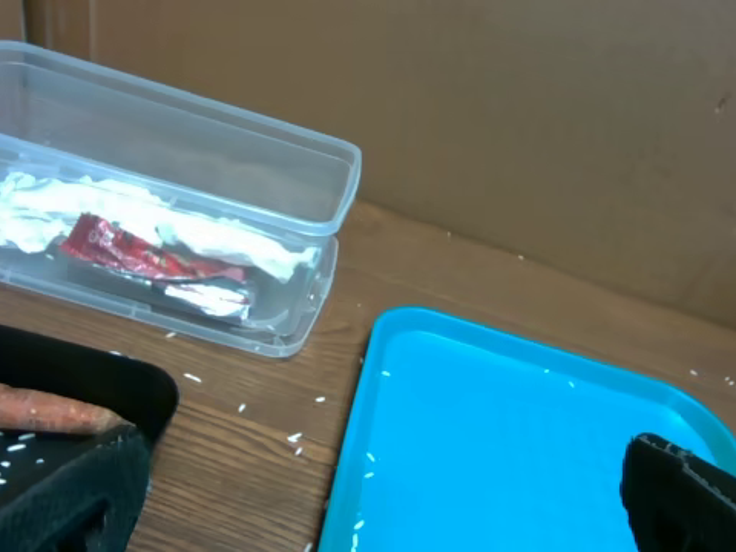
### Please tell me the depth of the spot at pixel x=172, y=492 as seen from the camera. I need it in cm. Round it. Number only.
25

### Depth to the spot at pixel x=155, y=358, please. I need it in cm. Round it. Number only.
32

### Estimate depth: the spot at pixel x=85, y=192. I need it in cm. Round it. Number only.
33

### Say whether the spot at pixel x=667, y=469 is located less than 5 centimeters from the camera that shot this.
No.

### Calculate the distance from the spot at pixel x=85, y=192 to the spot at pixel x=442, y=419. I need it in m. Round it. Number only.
0.28

